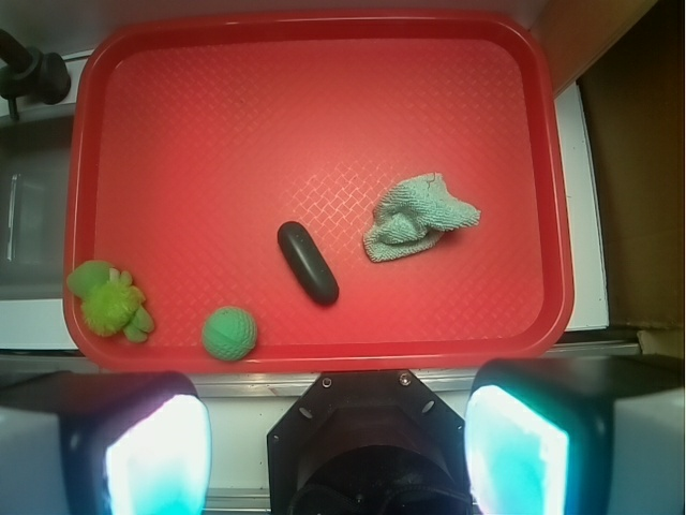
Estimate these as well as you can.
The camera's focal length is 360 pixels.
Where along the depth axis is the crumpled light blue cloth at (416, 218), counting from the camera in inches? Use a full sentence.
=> From the lens, the crumpled light blue cloth at (416, 218) is about 9.8in away.
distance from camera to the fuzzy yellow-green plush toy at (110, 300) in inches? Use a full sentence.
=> Looking through the camera, the fuzzy yellow-green plush toy at (110, 300) is about 10.1in away.
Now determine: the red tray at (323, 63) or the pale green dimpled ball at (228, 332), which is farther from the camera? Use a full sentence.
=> Seen from the camera, of the red tray at (323, 63) and the pale green dimpled ball at (228, 332) the further one is the red tray.
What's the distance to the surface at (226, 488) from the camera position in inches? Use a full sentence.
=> Relative to the camera, the surface at (226, 488) sits at a depth of 10.4in.
